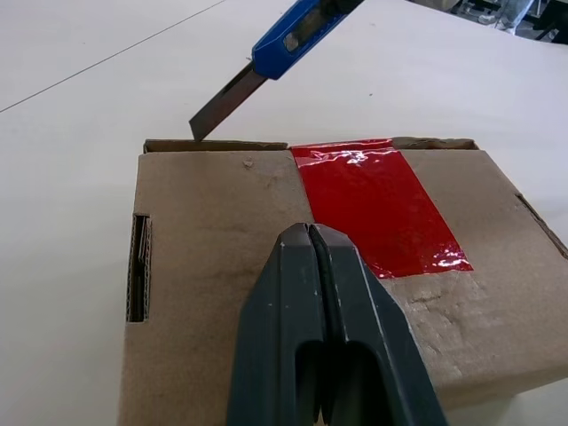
Distance of the point at [489, 216] relative to the red tape at [378, 205]?

Roughly 4.3cm

Estimate how far from the lens the red tape at [378, 205] is.

Roughly 12.6cm

Range to the point at [296, 298]?

Roughly 6.3cm

Please report the distance between the lens and the point at [410, 262].

Roughly 11.2cm

How far back from the lens is the point at [256, 148]?

Roughly 13.9cm

Tell me the distance from the viewpoint to the point at [197, 244].

Roughly 10.5cm

How far off is the point at [489, 216] from whoever took this picture?

Roughly 13.0cm

